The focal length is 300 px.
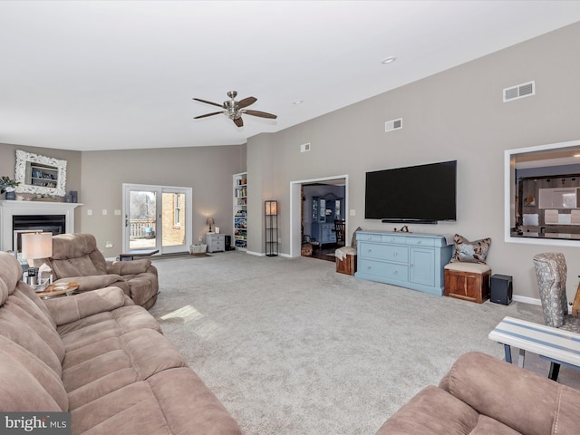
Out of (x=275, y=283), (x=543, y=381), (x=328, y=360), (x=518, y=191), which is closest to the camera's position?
(x=543, y=381)

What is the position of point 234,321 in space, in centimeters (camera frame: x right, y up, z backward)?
(-64, -119, -341)

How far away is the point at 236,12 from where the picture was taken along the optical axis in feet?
9.46

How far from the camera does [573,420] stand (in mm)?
1061

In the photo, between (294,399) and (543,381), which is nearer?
(543,381)

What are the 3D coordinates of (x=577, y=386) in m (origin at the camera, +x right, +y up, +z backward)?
(2.07, -1.21, -2.13)

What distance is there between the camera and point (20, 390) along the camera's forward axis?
0.91 meters

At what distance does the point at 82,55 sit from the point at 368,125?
473 centimetres

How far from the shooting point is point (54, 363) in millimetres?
1455

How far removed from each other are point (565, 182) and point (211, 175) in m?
9.47

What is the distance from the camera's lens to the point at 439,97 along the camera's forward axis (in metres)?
4.93

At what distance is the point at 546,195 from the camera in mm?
7453

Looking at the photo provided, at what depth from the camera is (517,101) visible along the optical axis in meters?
4.13

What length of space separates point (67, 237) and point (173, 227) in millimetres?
5409

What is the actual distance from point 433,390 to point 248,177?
791cm

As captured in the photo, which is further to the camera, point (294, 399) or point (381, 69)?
point (381, 69)

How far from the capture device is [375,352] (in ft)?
8.75

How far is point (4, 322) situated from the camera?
4.45 ft

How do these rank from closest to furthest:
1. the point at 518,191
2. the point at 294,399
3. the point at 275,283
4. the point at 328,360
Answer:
the point at 294,399 < the point at 328,360 < the point at 275,283 < the point at 518,191

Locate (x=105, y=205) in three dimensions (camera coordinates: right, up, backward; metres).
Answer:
(-4.82, 0.32, -7.76)

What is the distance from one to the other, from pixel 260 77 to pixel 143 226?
583 centimetres

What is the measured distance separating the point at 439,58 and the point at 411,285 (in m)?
3.48

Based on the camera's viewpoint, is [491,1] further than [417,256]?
No
